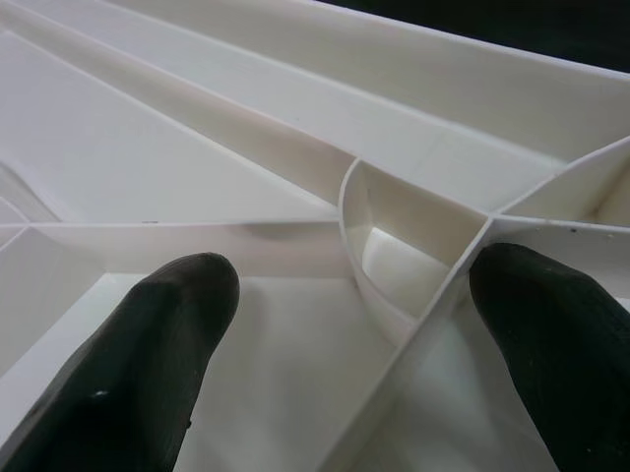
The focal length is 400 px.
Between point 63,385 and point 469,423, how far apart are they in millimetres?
84

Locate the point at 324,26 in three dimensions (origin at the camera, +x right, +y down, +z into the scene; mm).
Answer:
(2, -81, 154)

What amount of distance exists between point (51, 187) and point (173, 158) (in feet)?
0.20

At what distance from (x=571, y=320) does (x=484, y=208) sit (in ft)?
0.20

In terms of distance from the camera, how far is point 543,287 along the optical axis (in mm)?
71

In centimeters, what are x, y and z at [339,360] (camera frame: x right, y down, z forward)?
(0.5, 3.5, 11.1)

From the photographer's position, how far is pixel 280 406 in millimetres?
106

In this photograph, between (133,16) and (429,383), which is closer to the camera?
(429,383)

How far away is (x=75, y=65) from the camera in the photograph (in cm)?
22.9

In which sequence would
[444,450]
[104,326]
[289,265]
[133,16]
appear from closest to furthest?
[104,326], [444,450], [289,265], [133,16]

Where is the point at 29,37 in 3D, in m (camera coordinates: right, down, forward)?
(-0.188, -0.127, 0.254)

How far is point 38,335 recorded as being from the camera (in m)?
0.14

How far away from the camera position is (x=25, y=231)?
12.8cm

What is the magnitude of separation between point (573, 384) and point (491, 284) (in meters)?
0.03

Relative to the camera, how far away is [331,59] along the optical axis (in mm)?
161

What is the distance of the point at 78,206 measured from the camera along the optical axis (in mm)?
171

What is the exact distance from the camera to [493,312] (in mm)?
87

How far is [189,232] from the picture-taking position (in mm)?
118

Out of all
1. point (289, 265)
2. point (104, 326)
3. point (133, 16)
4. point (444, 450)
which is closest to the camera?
point (104, 326)

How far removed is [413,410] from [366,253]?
0.150 ft

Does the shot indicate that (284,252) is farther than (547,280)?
Yes

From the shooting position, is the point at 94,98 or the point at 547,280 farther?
the point at 94,98

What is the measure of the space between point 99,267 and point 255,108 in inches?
3.13
